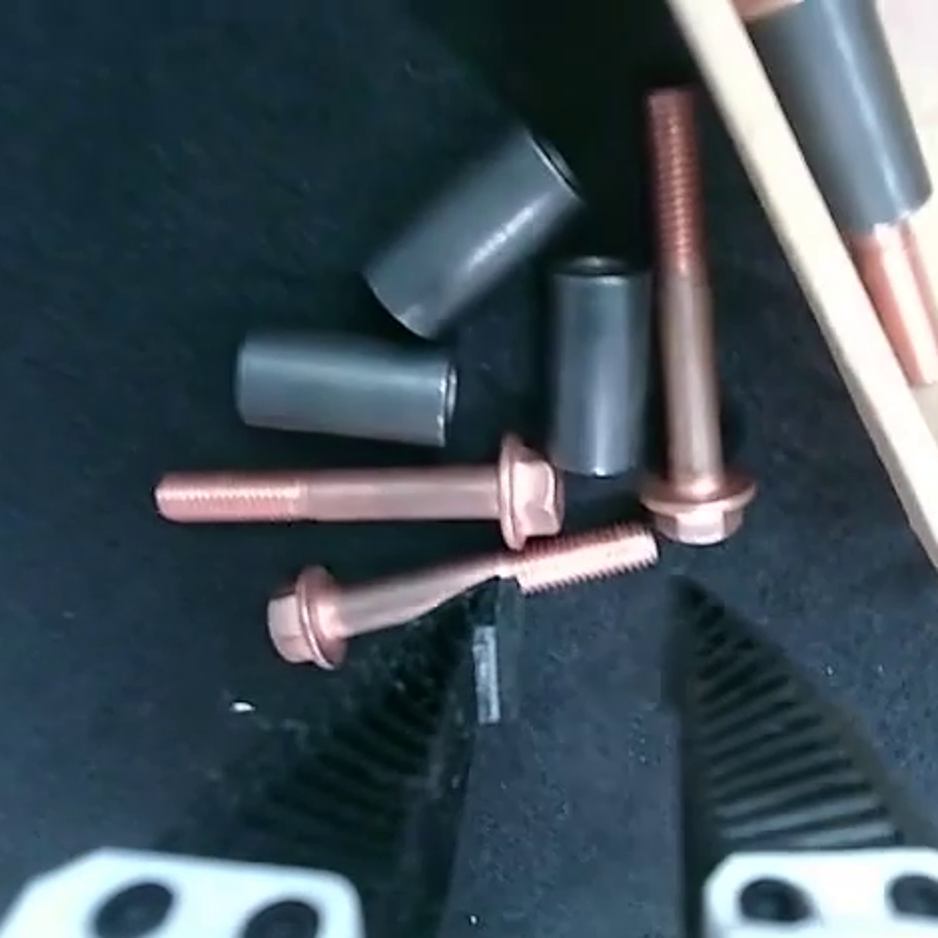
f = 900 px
The estimate for the length of the dark grey cylindrical sleeve near x=336, y=384 is 37 mm.
The dark grey cylindrical sleeve near x=336, y=384 measures 17 mm across.
Of the copper bolt near x=318, y=613 and the dark grey cylindrical sleeve near x=336, y=384, nearest the camera position is the dark grey cylindrical sleeve.
